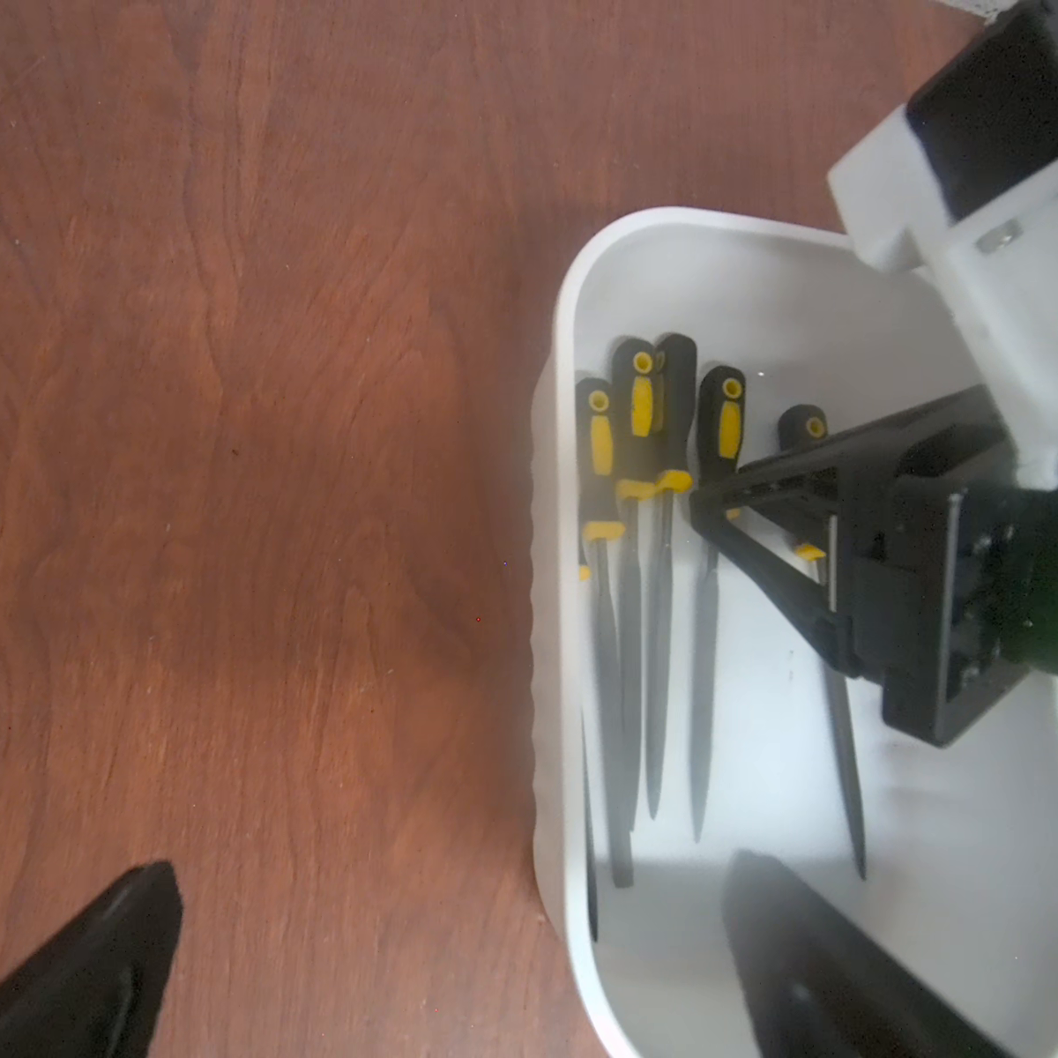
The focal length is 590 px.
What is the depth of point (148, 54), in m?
0.254
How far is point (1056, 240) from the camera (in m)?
0.143
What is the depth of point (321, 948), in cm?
19.3
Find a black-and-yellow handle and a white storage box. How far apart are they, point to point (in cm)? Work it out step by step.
Black-and-yellow handle: pixel (637, 394), depth ≈ 25.0 cm
White storage box: pixel (984, 901), depth ≈ 20.1 cm
Difference across the image ≈ 20.2 cm
Depth difference = 25.0 - 20.1 = 4.9 cm
Distance = sqrt(difference across the image^2 + depth difference^2) = sqrt(20.2^2 + 4.9^2) = 20.8 cm
